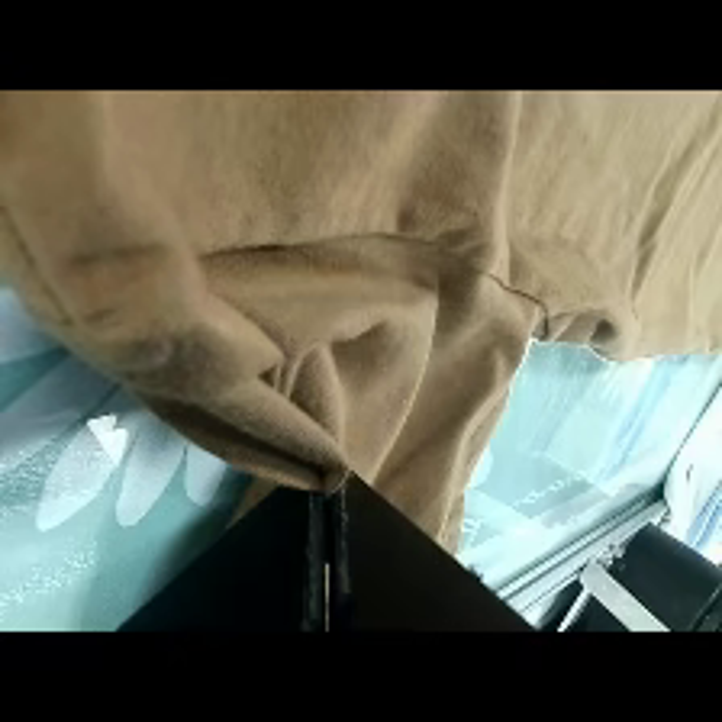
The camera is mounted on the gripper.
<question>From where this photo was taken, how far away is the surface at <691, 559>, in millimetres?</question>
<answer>580 mm</answer>
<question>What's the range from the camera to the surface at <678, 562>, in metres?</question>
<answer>0.579 m</answer>
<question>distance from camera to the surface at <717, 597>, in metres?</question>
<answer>0.562 m</answer>
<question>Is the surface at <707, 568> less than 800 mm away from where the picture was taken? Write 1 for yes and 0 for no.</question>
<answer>1</answer>
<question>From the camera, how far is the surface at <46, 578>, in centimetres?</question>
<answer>16.2 cm</answer>
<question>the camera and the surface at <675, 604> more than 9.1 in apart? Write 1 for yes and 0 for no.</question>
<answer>1</answer>
